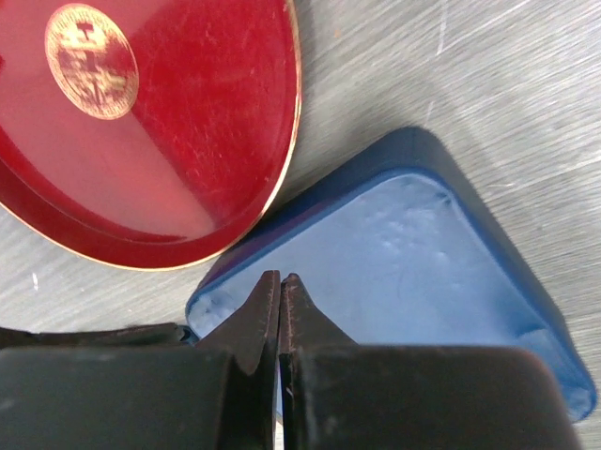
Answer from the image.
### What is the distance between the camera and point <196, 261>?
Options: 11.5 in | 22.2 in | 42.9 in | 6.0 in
11.5 in

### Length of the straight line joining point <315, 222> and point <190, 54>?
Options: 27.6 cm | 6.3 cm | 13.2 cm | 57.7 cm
13.2 cm

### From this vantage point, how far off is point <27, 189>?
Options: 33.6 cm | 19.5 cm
33.6 cm

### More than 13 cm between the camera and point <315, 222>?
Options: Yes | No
Yes

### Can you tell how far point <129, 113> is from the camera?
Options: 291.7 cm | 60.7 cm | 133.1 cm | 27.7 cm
27.7 cm

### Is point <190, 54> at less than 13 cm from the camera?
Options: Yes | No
No

